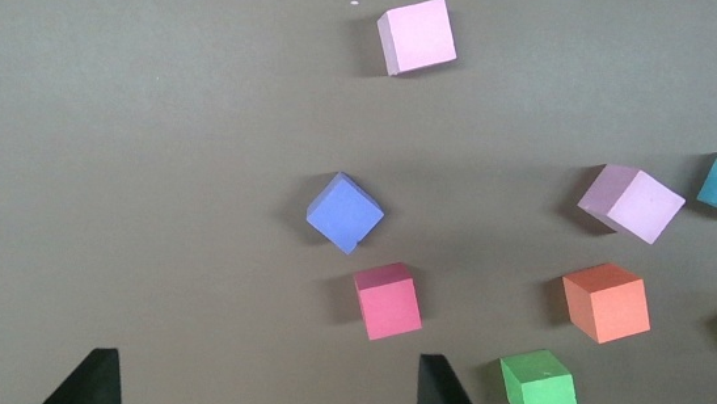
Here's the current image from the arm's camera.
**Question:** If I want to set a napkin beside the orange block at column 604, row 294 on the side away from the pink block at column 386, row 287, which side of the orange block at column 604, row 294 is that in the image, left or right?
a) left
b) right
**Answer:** b

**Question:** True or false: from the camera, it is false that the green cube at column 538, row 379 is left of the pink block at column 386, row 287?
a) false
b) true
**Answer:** b

